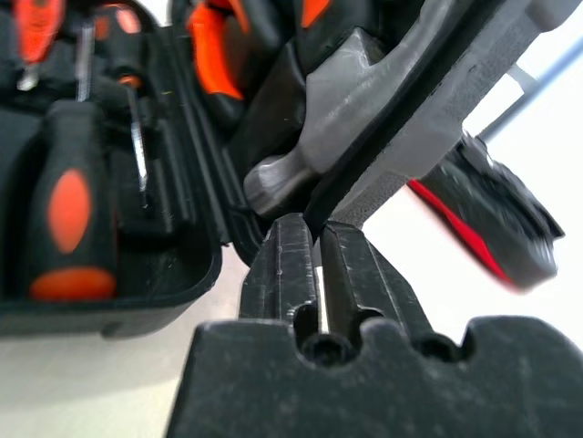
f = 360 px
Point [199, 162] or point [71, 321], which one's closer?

Point [71, 321].

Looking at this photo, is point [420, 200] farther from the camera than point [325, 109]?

Yes.

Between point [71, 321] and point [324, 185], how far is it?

0.082 meters.

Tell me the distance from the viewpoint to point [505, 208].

0.417 meters.

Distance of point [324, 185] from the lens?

0.100 meters.

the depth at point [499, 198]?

0.425 meters.

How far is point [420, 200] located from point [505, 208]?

0.095 meters.

